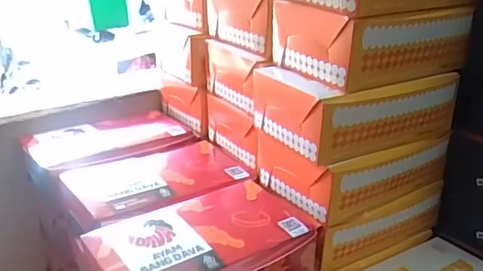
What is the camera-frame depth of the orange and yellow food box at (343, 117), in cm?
51.2
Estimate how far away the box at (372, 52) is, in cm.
49.5
